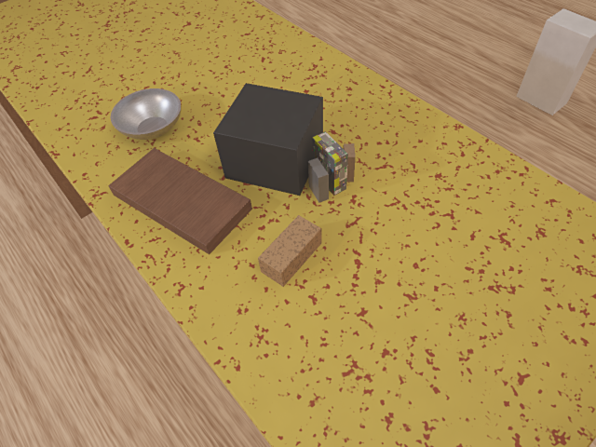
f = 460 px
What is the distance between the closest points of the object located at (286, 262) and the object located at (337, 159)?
About 8 cm.
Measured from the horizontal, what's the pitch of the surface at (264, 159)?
About 90°.
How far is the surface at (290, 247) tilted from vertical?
About 90°.
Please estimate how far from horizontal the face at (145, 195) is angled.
About 0°.
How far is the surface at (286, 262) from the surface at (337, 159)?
About 16 cm.
